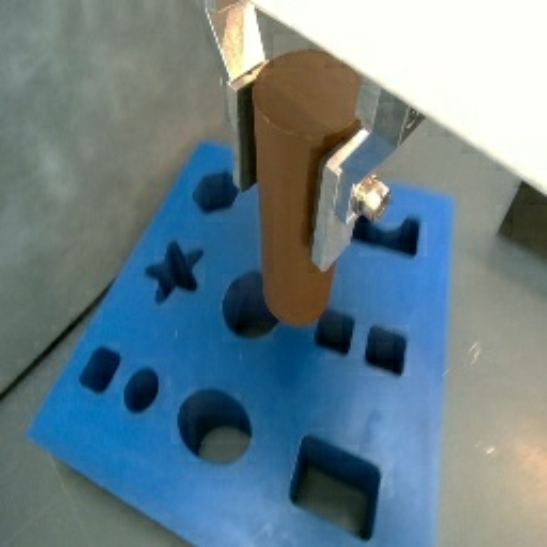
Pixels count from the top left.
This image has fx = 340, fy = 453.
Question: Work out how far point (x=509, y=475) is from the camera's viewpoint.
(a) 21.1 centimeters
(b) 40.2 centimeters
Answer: a

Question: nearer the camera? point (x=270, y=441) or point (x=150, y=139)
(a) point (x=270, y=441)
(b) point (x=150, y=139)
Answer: a

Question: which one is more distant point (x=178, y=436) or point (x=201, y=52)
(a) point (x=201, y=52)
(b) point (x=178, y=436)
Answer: a

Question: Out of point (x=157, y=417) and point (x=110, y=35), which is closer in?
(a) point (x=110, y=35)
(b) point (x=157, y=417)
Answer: b

